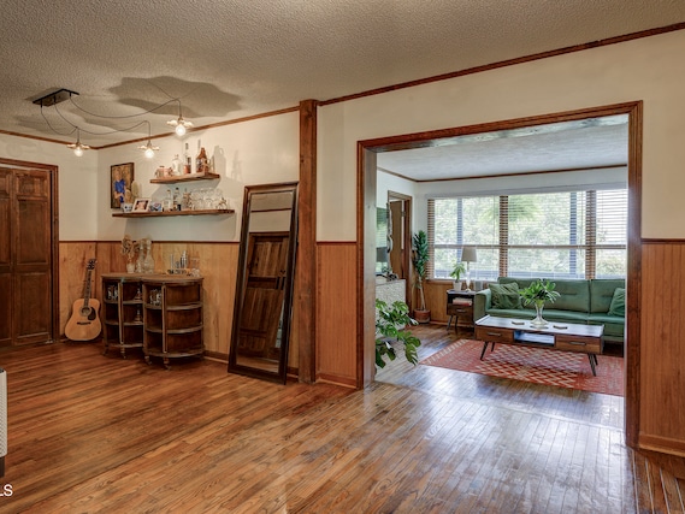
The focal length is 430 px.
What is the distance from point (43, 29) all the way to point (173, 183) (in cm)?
258

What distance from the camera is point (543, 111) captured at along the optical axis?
3115 millimetres

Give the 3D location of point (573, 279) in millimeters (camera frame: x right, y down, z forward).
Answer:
(3484, 345, 6628)

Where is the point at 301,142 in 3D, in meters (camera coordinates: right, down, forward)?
(-0.39, -1.09, 4.12)

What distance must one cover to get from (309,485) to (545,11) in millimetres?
2996

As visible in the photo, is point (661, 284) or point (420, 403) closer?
point (661, 284)

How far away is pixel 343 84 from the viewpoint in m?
3.68

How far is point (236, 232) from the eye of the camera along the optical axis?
473 centimetres

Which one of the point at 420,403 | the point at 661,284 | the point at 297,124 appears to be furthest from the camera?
the point at 297,124

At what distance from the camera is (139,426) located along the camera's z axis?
309 cm

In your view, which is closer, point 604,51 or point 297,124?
point 604,51

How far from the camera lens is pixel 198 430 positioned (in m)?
3.05

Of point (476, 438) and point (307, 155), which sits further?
point (307, 155)

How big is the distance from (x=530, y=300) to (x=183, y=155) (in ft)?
14.7

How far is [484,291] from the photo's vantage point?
658 centimetres

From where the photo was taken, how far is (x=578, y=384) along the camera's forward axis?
4278 millimetres

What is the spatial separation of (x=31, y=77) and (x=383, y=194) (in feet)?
15.4

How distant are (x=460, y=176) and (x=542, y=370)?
3.80 meters

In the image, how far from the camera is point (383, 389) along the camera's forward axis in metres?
3.95

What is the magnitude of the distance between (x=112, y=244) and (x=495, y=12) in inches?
212

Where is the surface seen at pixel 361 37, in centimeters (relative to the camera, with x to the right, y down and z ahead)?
(12, -143, 284)

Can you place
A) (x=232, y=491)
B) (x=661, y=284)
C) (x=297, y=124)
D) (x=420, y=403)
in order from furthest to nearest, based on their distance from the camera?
(x=297, y=124) > (x=420, y=403) > (x=661, y=284) > (x=232, y=491)

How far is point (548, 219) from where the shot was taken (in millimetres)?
6988
